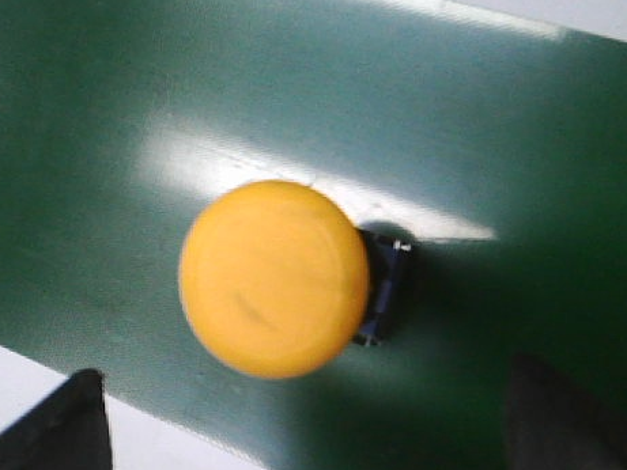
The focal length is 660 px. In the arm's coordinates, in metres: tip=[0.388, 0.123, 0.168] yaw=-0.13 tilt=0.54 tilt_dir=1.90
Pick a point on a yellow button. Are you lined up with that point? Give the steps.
Yellow button: at (272, 275)
Going straight down, the gripper lands at: (381, 373)
Gap right in the image ~ -0.009 m
Gap up in the image ~ 0.025 m
Image right, in the arm's axes = (cos(yaw), sin(yaw)) = (cos(-0.13), sin(-0.13)) = (0.992, -0.130)
Image up, in the arm's axes = (-sin(yaw), cos(yaw)) = (0.130, 0.992)
Move = gap right * image right + gap up * image up = -0.009 * (0.992, -0.130) + 0.025 * (0.130, 0.992) = (-0.006, 0.026) m
Target = tip + move = (0.388, 0.123) + (-0.006, 0.026) = (0.382, 0.149) m
Length of the move = sqrt((-0.006)**2 + 0.026**2) = 0.027 m
Lined up (within 0.02 m)? 0.027 >= 0.02, so no
